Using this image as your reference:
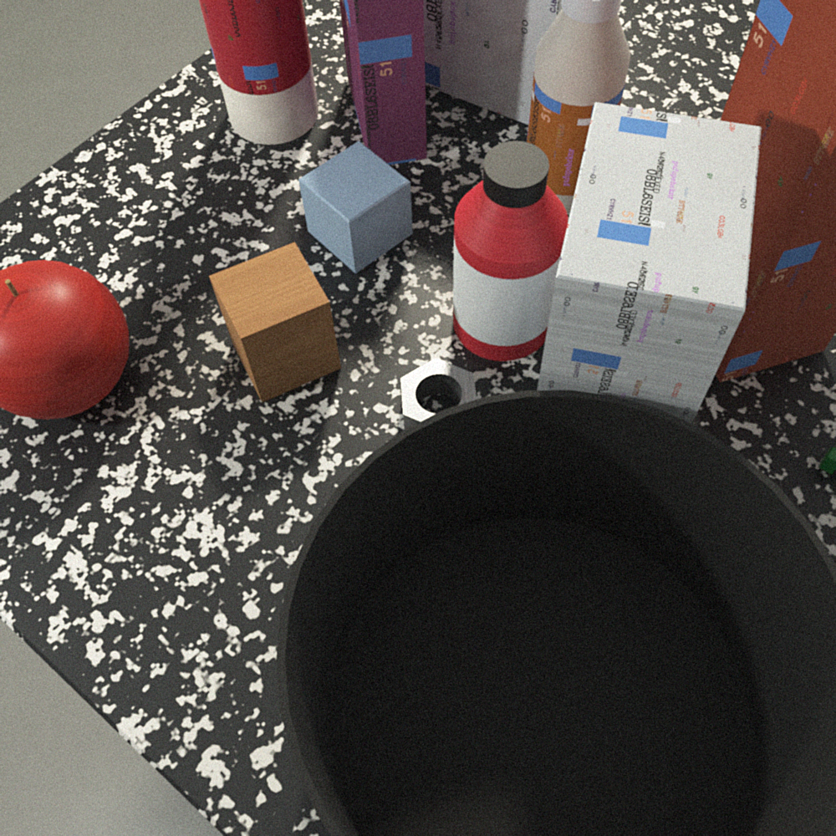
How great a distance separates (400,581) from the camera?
43.8cm

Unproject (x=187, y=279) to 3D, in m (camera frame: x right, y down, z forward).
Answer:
(-0.138, -0.083, 0.541)

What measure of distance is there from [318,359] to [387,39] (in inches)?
7.23

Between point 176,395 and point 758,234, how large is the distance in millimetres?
310

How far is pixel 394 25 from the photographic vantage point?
497mm

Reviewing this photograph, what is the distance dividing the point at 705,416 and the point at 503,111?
253 mm

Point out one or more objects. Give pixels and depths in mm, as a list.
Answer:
- block (277, 320): 449 mm
- cube (357, 206): 506 mm

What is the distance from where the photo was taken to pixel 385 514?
38.9cm

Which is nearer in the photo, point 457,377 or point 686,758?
point 686,758

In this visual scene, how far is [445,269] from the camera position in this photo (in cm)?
54.0

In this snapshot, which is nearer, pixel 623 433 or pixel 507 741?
pixel 623 433

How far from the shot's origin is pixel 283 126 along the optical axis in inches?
23.09

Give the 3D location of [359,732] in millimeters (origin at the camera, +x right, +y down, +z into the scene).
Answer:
(-26, 140, 403)

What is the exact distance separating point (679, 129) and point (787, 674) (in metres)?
0.219

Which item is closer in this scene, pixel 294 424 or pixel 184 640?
pixel 184 640

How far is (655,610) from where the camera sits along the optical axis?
42.7 centimetres

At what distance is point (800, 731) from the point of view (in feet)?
1.130

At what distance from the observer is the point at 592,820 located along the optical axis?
15.05 inches
